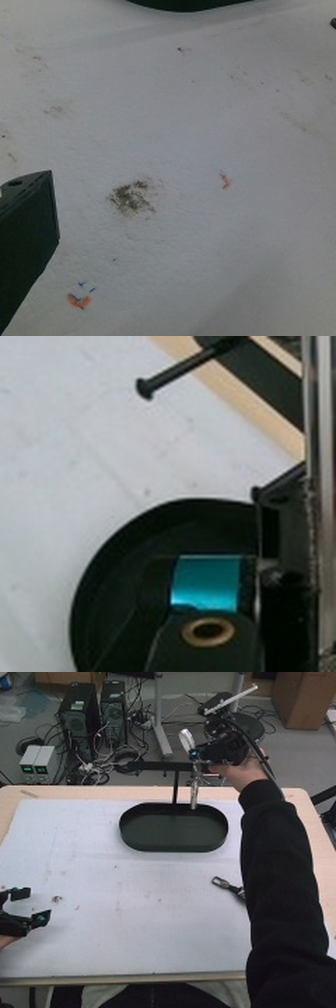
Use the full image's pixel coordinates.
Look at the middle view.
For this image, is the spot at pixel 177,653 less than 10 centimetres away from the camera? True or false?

true

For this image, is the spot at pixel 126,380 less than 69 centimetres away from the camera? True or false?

true

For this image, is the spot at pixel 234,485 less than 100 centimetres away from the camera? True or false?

true

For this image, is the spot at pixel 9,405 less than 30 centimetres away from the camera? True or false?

false

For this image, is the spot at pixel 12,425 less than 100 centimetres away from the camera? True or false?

true

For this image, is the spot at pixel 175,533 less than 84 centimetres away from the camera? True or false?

true

